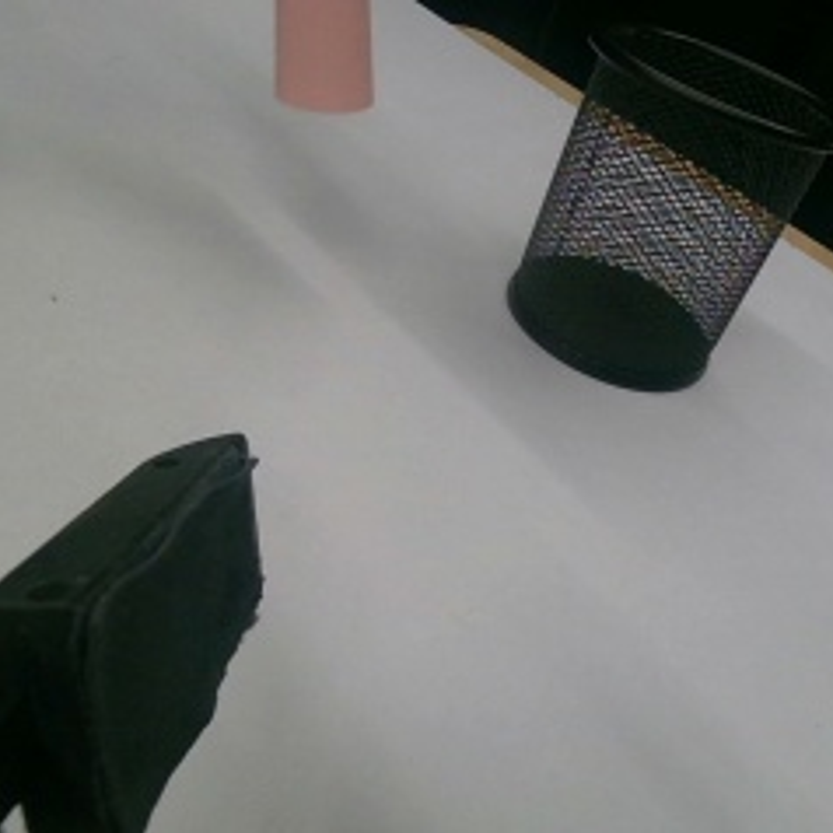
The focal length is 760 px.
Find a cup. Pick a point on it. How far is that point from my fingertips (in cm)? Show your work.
Where the fingertips would meet: pixel (569, 464), depth ≈ 11.2 cm
Cup: pixel (705, 138), depth ≈ 22.1 cm
Ahead = object depth - fingertip depth = 22.1 - 11.2 = 10.9 cm
Right of the fingertips ≈ 4.8 cm
Down from the fingertips ≈ -8.9 cm
Distance = √(ahead² + right² + down²) = √(10.9² + 4.8² + (-8.9)²) = 14.9 cm
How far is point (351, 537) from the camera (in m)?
0.181
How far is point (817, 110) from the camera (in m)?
0.256
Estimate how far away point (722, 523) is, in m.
0.229
